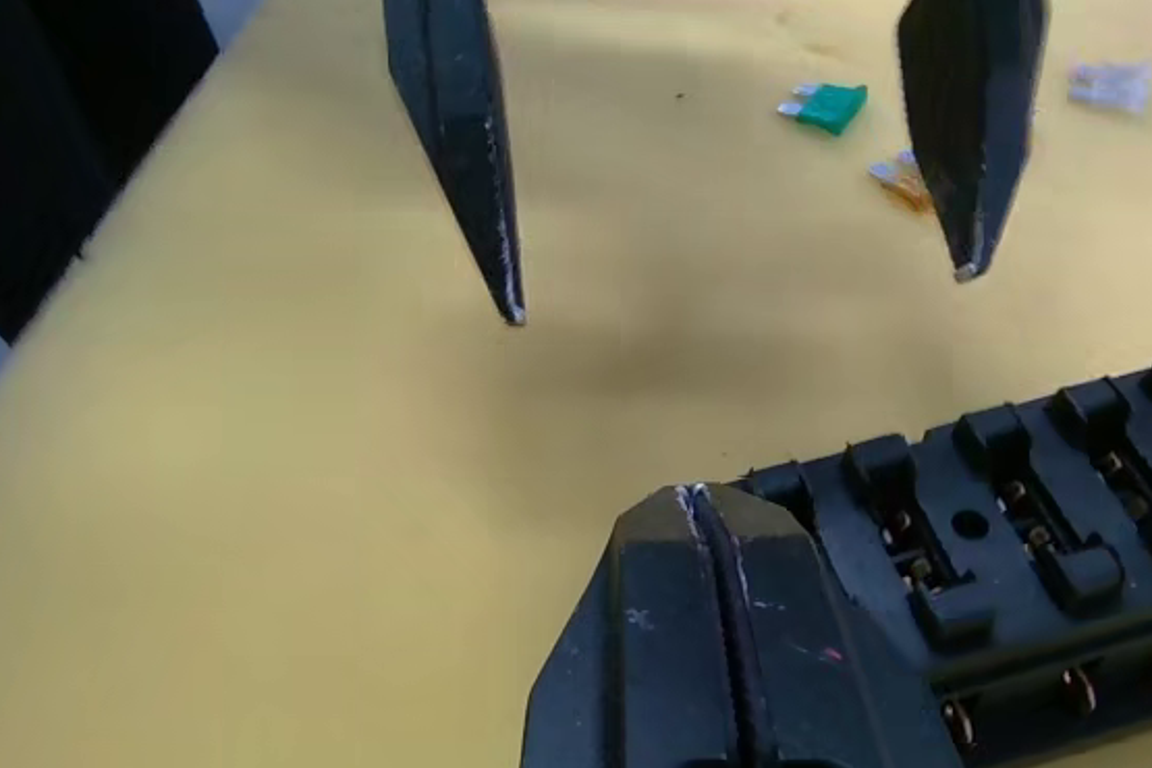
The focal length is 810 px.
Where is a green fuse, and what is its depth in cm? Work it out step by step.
Position in the image: (831, 106)
Edge pixels: (779, 106), (858, 110)
Size in the image = sqrt((858 - 779)^2 + (110 - 106)^2) = 79 px
Real size: about 2.0 cm
Depth = focal length * real size / size in the image = 810 * 2.0 / 79 = 20.5 cm
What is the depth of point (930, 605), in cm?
10.4
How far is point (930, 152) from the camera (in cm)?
13.1
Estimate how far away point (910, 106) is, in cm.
13.6
